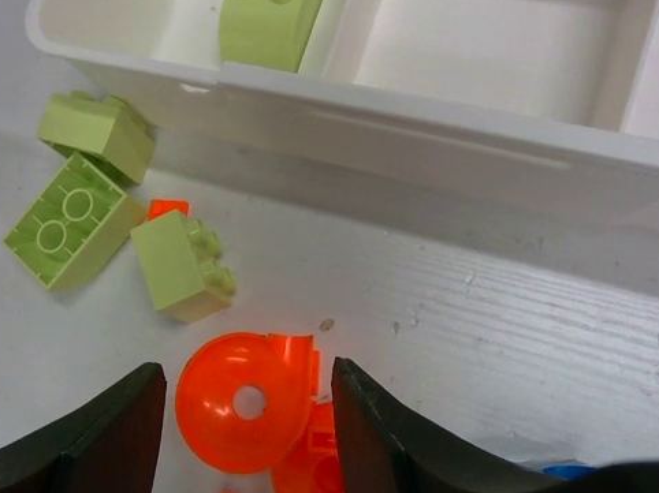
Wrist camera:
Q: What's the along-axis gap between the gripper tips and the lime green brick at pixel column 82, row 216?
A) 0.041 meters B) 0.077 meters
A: B
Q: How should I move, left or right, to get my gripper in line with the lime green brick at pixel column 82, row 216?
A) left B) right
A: A
